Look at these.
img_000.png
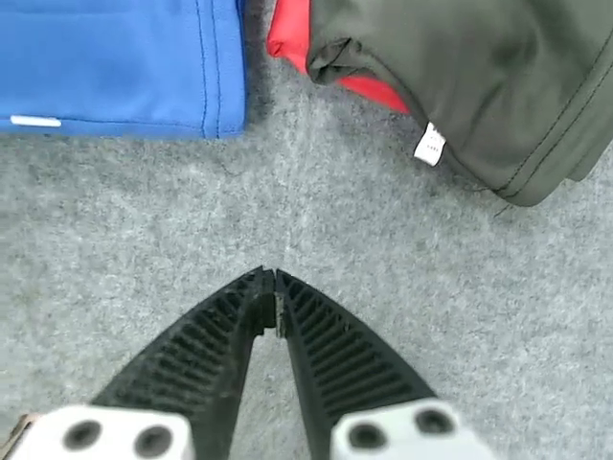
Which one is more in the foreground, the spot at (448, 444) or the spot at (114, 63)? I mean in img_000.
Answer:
the spot at (448, 444)
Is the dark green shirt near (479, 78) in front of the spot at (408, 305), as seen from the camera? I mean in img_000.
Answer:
yes
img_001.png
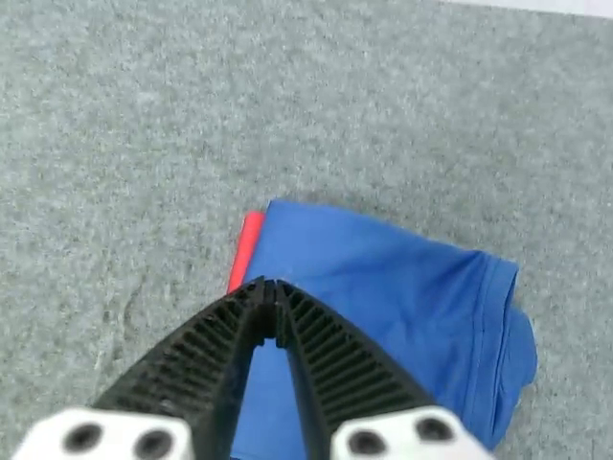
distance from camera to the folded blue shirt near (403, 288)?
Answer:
0.275 meters
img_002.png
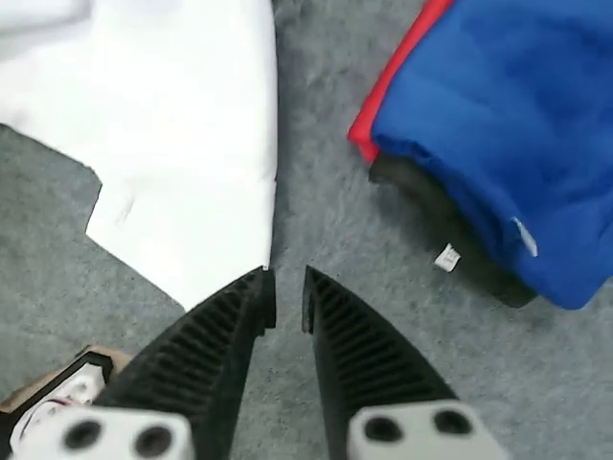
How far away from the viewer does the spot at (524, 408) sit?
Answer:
0.309 meters
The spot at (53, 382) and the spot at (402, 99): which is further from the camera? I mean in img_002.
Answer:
the spot at (53, 382)
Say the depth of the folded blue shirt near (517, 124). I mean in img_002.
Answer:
0.229 meters
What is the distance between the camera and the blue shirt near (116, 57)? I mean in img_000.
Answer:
0.183 meters
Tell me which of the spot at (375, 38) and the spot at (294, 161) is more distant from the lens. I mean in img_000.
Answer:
the spot at (294, 161)
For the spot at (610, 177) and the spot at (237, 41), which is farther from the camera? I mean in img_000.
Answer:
the spot at (610, 177)
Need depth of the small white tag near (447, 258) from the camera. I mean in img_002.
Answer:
0.260 meters
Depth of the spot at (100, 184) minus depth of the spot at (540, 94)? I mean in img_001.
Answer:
-0.047 meters
